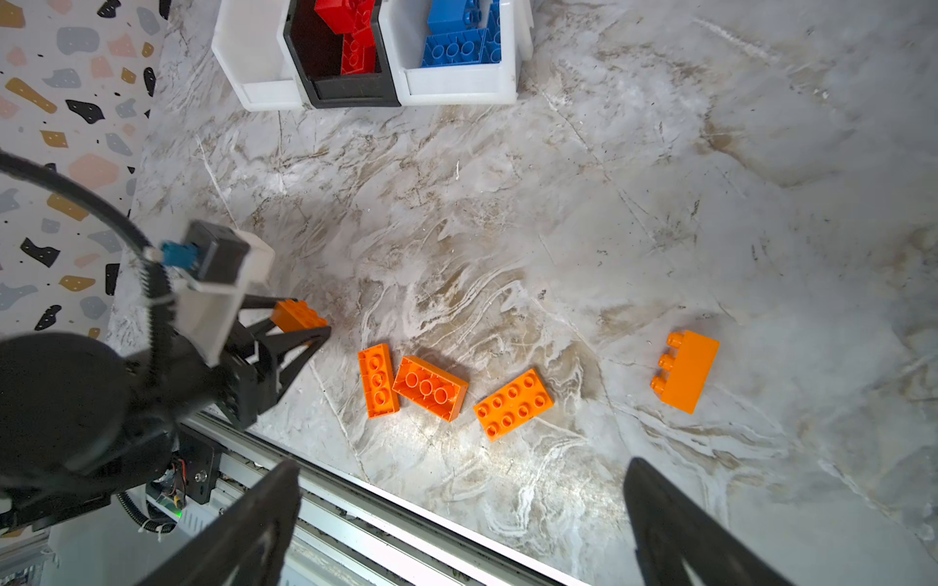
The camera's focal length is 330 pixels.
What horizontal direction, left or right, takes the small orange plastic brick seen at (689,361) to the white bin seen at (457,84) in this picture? left
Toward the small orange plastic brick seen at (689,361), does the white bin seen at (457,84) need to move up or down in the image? down
